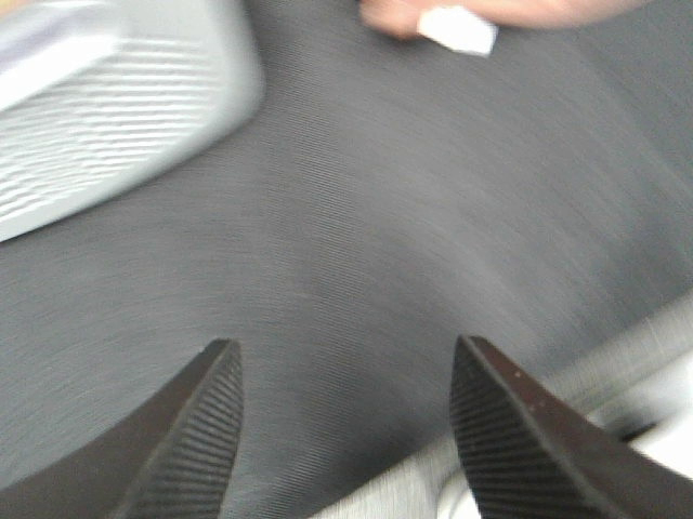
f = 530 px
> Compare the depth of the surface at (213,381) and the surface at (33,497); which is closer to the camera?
The surface at (33,497)
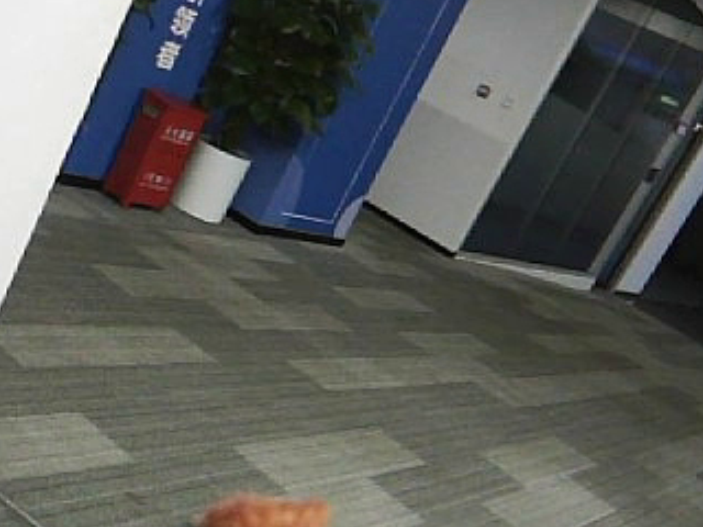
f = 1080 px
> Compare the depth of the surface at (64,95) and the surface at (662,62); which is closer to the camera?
The surface at (64,95)
